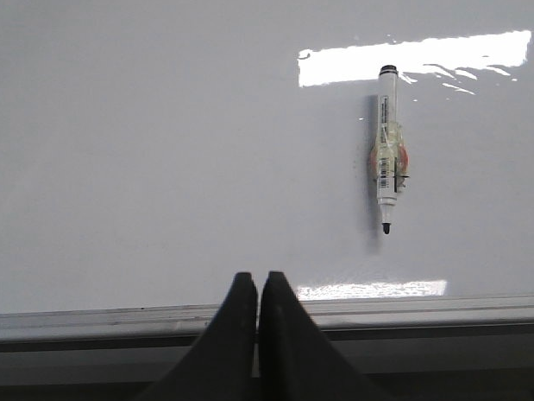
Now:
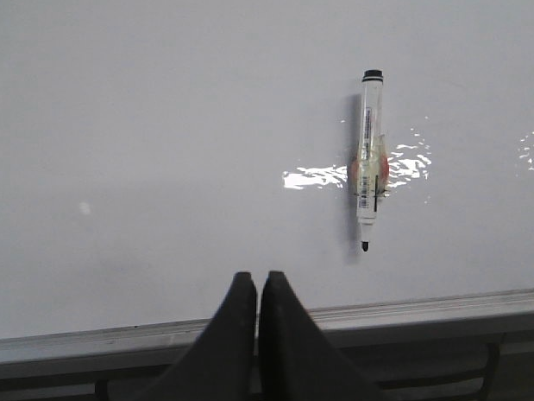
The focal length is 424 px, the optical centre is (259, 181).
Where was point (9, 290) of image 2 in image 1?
[18, 263]
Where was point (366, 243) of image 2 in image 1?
[387, 224]
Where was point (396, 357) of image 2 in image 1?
[427, 394]
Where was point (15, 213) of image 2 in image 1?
[40, 187]
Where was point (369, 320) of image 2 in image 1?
[394, 314]
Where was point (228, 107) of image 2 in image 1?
[252, 102]
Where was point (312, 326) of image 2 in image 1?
on the gripper
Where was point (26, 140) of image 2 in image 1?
[63, 122]
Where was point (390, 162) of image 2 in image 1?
[409, 152]
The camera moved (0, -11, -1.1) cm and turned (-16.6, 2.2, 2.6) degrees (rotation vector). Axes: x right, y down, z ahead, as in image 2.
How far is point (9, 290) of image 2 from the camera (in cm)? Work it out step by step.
Same point in image 1: (18, 263)
Lens distortion: small
Corrected for the turn = (18, 263) rotated by (16.6, -2.2, -2.6) degrees = (2, 151)
Shift in y = 151 - 290 = -139 px
Pixels from centre = 151 - 181 = -30 px
Depth = (focal length * move down - pixels from centre * move ahead) / shift = (424 * (-11) - (-30) * (-1.1)) / (-139) = (-4664 - 33) / (-139) = -4697 / (-139) = 33.8 cm
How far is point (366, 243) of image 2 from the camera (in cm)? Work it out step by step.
Same point in image 1: (387, 224)
Lens distortion: small
Corrected for the turn = (387, 224) rotated by (16.6, -2.2, -2.6) degrees = (370, 95)
Shift in y = 95 - 243 = -148 px
Pixels from centre = 95 - 181 = -86 px
Depth = (focal length * move down - pixels from centre * move ahead) / shift = (424 * (-11) - (-86) * (-1.1)) / (-148) = (-4664 - 94.6) / (-148) = -4758.6 / (-148) = 32.2 cm
